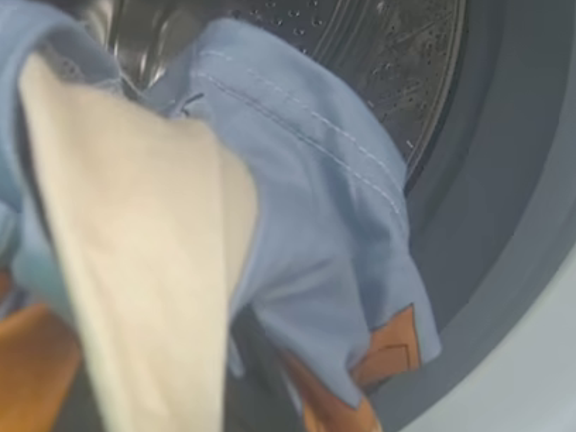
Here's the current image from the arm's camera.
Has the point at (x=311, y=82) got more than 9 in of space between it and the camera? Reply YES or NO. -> NO.
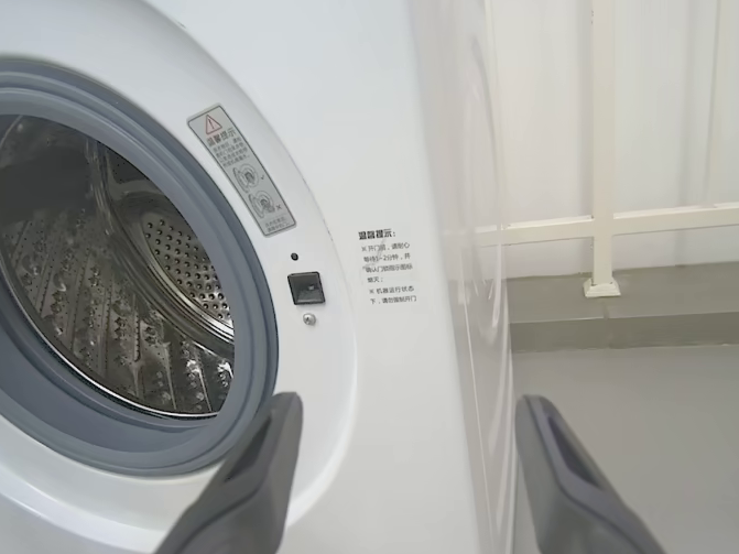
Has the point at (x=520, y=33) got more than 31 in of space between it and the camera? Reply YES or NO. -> YES.
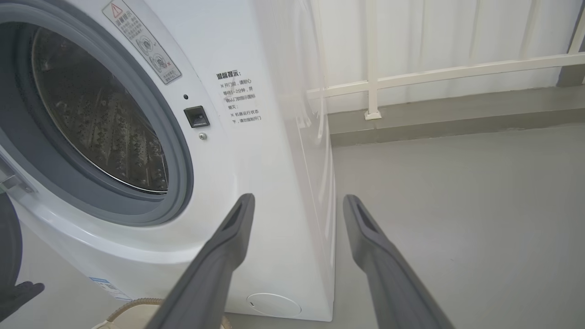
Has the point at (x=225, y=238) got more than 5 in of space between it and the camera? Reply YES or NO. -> NO.
